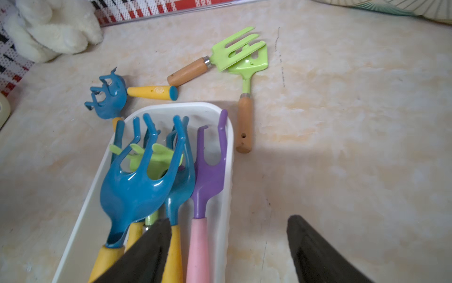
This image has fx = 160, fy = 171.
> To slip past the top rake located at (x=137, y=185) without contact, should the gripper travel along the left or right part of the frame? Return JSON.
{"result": "right"}
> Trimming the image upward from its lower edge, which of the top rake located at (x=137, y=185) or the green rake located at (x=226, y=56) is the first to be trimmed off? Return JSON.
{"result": "the top rake"}
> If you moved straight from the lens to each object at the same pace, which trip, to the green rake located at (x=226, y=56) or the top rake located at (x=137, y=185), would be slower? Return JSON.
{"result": "the green rake"}
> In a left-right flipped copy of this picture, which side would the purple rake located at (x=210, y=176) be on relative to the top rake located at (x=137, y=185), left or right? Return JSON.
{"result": "left"}
